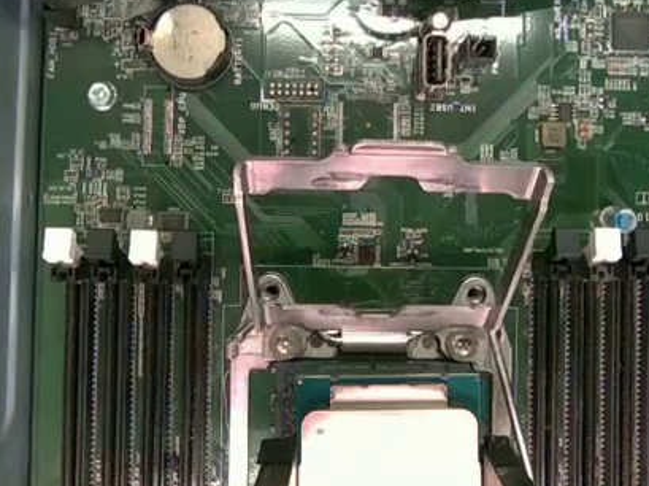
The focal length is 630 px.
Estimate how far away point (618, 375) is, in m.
0.17
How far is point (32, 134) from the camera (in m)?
0.17
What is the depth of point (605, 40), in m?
0.18
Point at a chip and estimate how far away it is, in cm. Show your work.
Position in the image: (629, 24)
Opposite edges: (631, 11), (631, 51)
Span in pixels = 51 − 11 = 40 px
Physical span ≈ 1.1 cm
Depth = focal length × physical span / span in pixels = 630 × 1.1 / 40 = 17.3 cm
